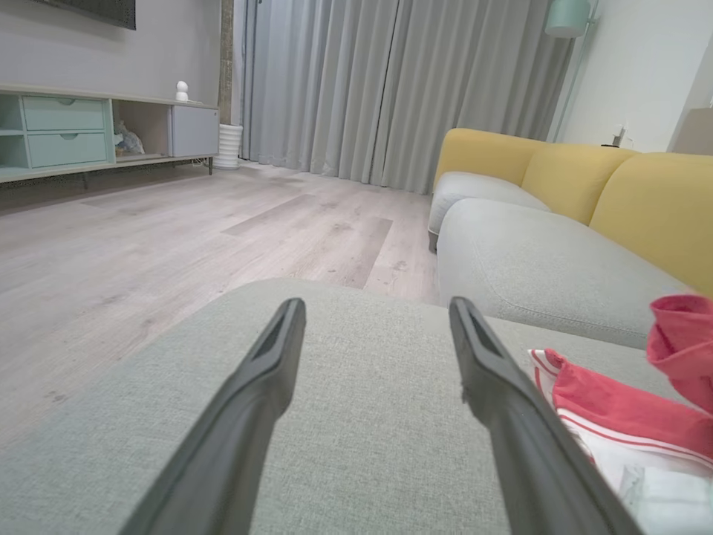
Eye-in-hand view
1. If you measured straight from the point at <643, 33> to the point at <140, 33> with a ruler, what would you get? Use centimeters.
approx 300.9 cm
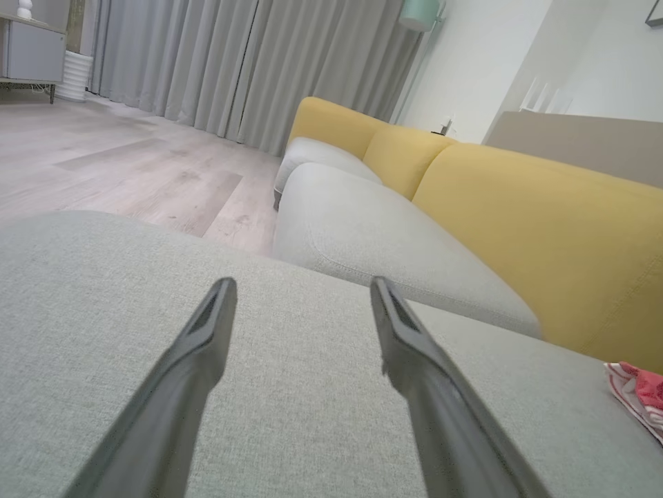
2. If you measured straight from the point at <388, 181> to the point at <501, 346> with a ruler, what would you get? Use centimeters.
approx 168.0 cm
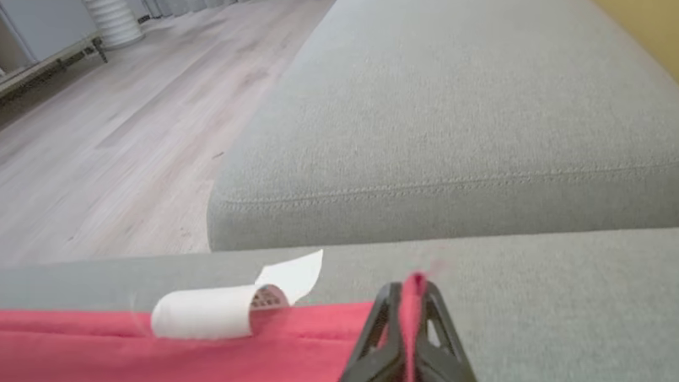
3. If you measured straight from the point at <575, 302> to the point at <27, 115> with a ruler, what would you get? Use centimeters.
approx 264.6 cm
